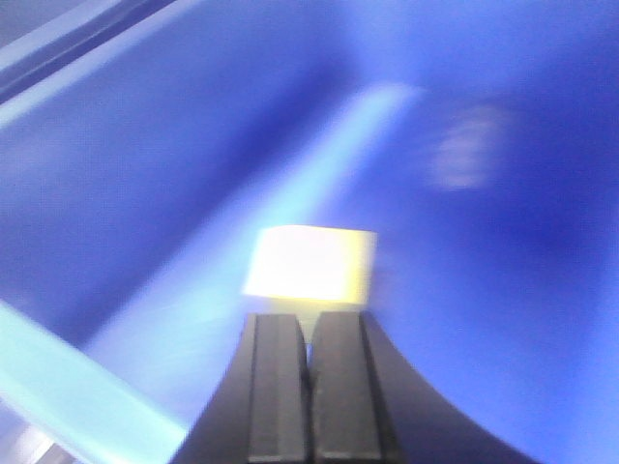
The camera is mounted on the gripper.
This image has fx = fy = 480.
[request] Not the pixel distance, the real one: how far is the blue bin at pixel (503, 291) from point (614, 235)? Round it.
[reply] ~3 inches.
[request] Not the pixel distance, the real one: how far is point (279, 168) from point (180, 42)? Round it.
[reply] ~6 inches.
[request] Not the pixel distance, the real one: how far is point (37, 177) from point (50, 211)? Round it.
[reply] ~1 inch.
[request] Not the pixel distance, the real one: how far is point (579, 211) from point (165, 242)? Round it.
[reply] ~13 inches.
